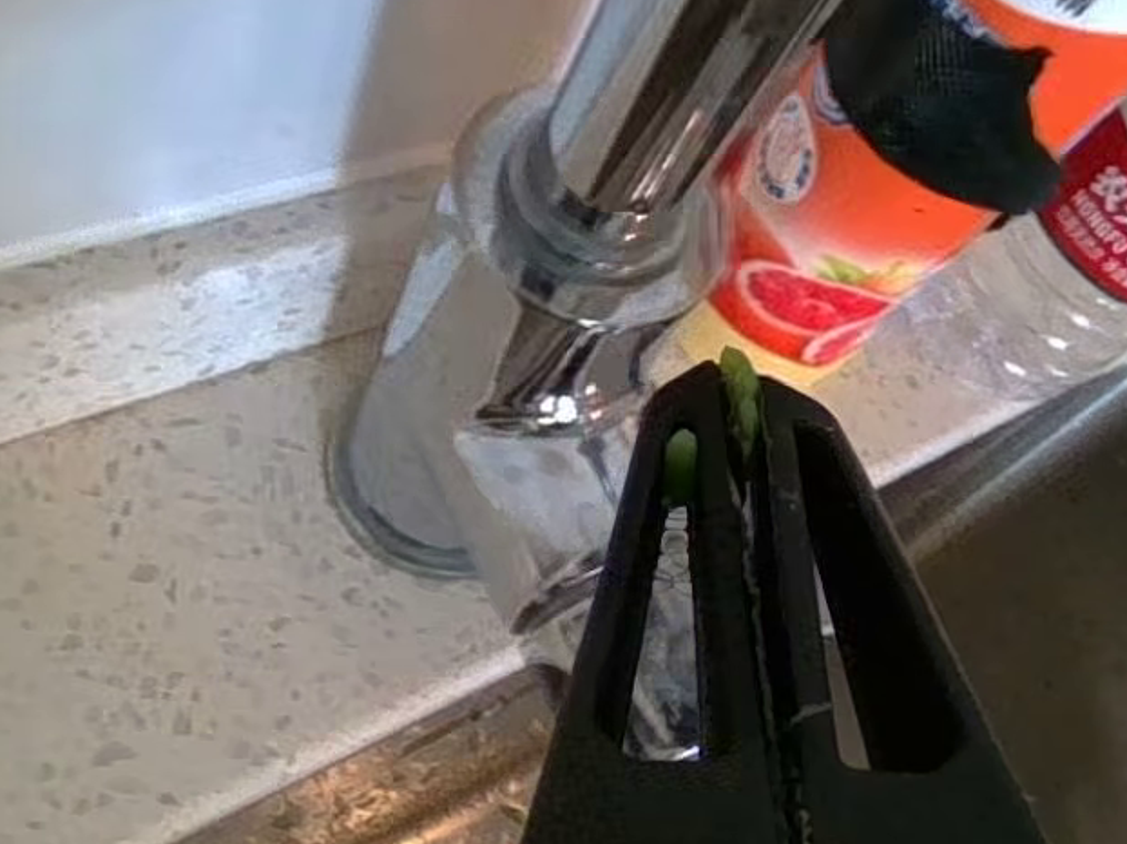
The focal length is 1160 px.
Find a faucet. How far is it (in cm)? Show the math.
Location: (573, 243)
Opposite edges: (498, 102), (722, 209)
Size in the image = √((722 − 498)² + (209 − 102)²) = 248 px
Actual size ≈ 3.9 cm
Depth = focal length × actual size ÷ size in the image = 1160 × 3.9 ÷ 248 = 18.2 cm
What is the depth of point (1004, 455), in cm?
45.4
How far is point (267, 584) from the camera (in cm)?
25.4
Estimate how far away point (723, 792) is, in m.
0.08
